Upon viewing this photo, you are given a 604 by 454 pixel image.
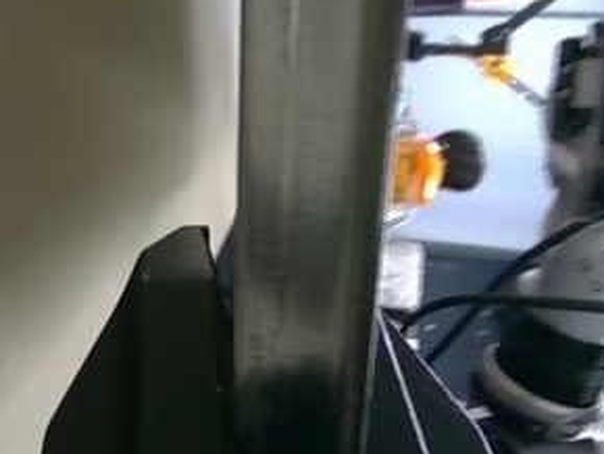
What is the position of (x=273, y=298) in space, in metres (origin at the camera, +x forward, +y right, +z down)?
(0.058, -0.002, 0.005)

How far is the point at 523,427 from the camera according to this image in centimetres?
44.1

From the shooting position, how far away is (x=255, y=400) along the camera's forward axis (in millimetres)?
60

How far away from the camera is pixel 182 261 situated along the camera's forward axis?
8.1cm

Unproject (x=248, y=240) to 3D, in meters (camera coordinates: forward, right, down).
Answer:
(0.058, -0.004, 0.001)

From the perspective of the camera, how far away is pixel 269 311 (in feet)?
0.191

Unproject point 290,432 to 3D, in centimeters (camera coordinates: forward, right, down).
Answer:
(6.0, -0.1, 1.5)

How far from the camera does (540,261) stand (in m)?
0.431

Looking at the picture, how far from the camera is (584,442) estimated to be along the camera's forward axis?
1.455 ft

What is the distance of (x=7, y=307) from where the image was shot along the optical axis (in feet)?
0.367

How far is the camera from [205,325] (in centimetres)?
7.3

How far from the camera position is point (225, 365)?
0.070 meters
